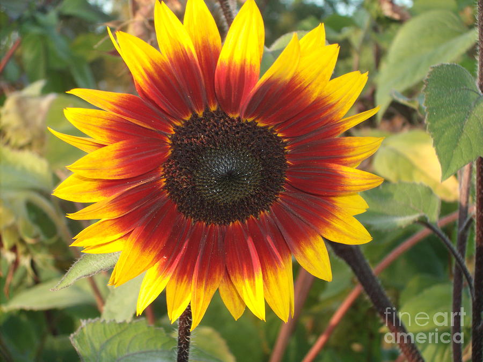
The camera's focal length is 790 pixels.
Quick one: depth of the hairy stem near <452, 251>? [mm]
360
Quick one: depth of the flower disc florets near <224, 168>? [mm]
343
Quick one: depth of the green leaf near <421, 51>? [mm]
496
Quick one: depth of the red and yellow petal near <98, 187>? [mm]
318
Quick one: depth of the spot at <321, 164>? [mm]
324
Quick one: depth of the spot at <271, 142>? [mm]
341
